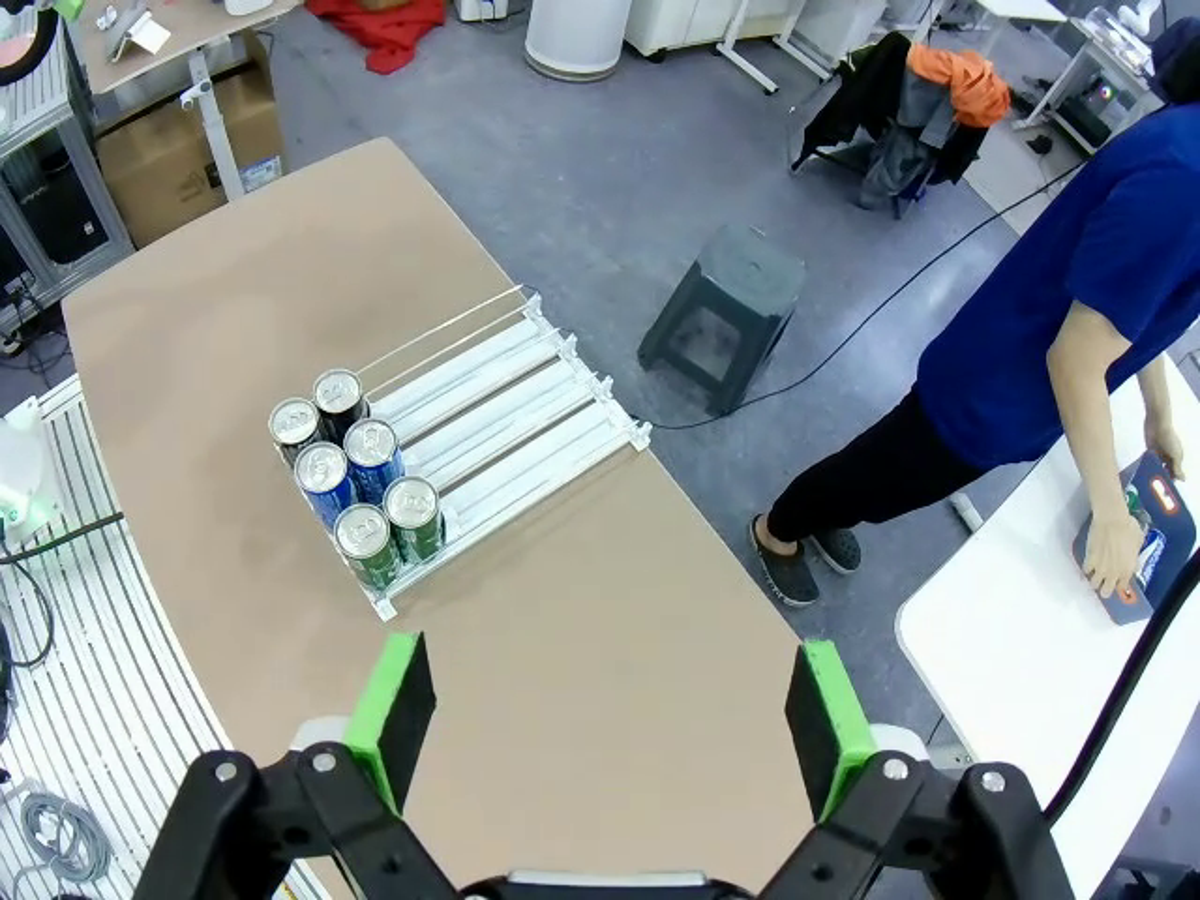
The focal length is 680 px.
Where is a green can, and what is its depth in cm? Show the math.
Location: (409, 501)
Endpoints: (391, 527), (440, 506)
Size in the image = √((440 − 391)² + (527 − 506)²) = 53 px
True size ≈ 4.9 cm
Depth = focal length × true size ÷ size in the image = 680 × 4.9 ÷ 53 = 62.9 cm
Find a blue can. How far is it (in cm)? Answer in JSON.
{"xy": [323, 467], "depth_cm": 60.3}
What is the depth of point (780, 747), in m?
0.704
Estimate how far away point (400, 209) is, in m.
0.925
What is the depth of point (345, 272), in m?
0.864
